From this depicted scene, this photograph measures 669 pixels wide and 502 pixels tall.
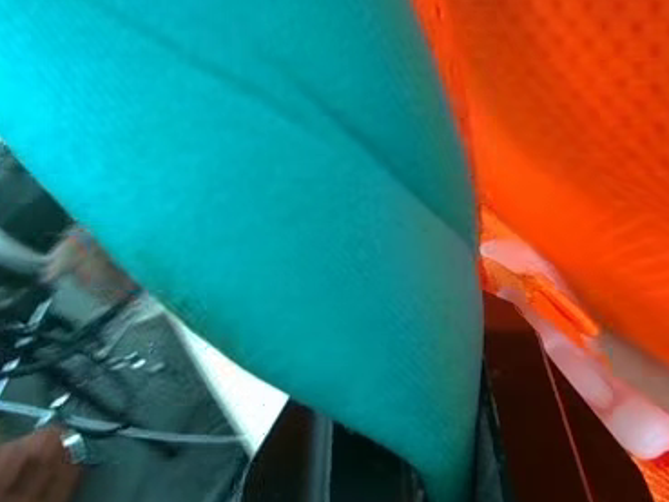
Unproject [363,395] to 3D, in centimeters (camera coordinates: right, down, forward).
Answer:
(0.2, 1.2, 6.0)

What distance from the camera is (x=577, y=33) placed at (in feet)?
0.504

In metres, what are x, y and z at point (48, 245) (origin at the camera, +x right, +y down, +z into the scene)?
(-0.134, -0.002, 0.341)

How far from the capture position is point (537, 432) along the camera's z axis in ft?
0.202

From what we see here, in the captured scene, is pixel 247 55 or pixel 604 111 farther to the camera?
pixel 604 111

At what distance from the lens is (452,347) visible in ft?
0.204

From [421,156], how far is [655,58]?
0.102m

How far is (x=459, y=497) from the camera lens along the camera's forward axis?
2.50 inches

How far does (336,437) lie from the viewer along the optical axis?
2.43 inches

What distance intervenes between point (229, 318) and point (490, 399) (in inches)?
0.98

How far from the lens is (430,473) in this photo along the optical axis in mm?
62

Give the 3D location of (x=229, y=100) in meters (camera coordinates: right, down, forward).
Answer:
(-0.008, -0.011, 0.055)

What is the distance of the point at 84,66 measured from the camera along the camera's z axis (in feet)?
0.180

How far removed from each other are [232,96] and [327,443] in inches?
1.18

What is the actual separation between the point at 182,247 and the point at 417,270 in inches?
0.76

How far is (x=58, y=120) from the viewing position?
56mm

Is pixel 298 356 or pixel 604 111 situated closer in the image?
pixel 298 356

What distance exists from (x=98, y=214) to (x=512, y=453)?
39mm

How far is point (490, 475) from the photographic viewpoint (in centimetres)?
6.0
